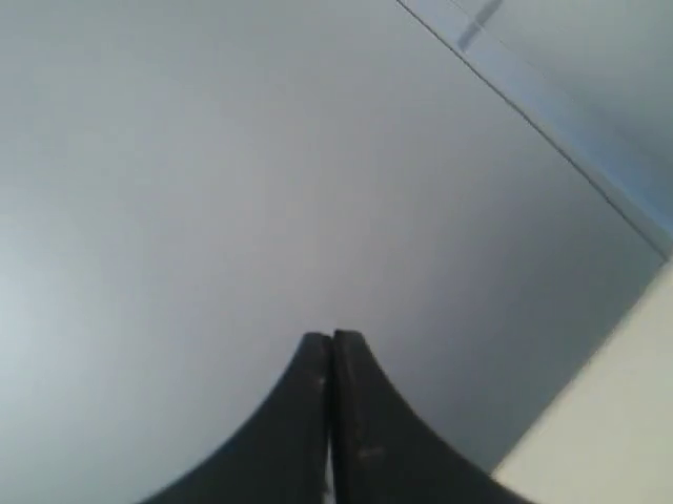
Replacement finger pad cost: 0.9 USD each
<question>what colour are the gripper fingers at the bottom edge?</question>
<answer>Black or very dark grey</answer>
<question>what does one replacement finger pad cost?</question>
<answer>0.9 USD</answer>
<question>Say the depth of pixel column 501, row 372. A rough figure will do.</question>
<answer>Approx. 93 cm.</answer>
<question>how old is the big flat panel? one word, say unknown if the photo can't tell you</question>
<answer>Unknown</answer>
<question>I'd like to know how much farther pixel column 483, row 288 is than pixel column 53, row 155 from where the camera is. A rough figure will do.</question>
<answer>Approx. 13 cm.</answer>
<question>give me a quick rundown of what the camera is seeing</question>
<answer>A large, smooth, plain surface fills most of the view, tilted at an angle, with a bright glare on the left. A pale area runs along the lower right, and a thin diagonal line crosses the upper right. Part of the gripper shows at the bottom, and the image is fairly blurry.</answer>
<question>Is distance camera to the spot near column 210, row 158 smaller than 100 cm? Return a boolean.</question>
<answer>True</answer>
